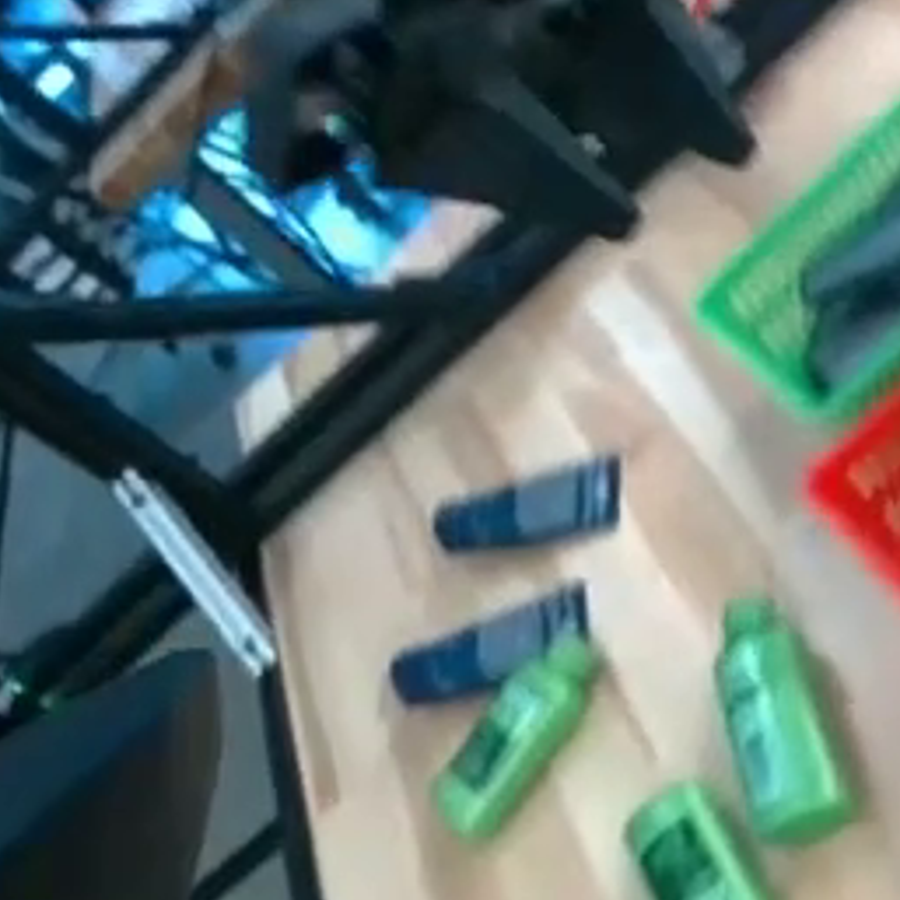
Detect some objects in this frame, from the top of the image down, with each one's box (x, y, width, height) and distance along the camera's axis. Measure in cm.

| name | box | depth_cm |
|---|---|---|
| dark blue object | [431, 455, 189, 98] | 57.7 |
| dark blue object | [389, 581, 203, 123] | 54.9 |
| green bottle | [714, 595, 144, 249] | 39.9 |
| green bottle | [434, 637, 165, 203] | 49.9 |

